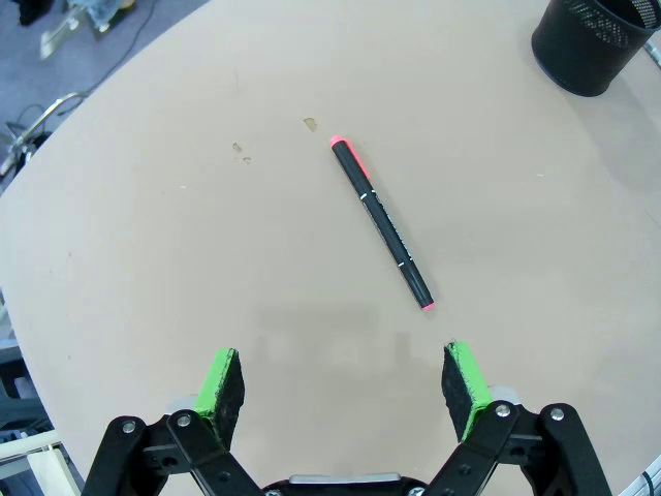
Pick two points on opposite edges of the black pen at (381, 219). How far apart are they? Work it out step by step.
Actual size ≈ 13.3 cm
Opposite edges: (335, 137), (431, 307)
Size in pixels = √((431 - 335)² + (307 - 137)²) = 195 px
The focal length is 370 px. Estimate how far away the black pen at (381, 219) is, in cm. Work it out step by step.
Distance from the camera = focal length × actual size / size in pixels = 370 × 13.3 / 195 = 25.2 cm
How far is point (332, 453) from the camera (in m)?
0.239
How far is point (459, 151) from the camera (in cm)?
24.8
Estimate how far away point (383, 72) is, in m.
0.263
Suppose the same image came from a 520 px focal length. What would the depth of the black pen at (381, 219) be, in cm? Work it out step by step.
Distance from the camera = focal length × actual size / size in pixels = 520 × 13.3 / 195 = 35.5 cm
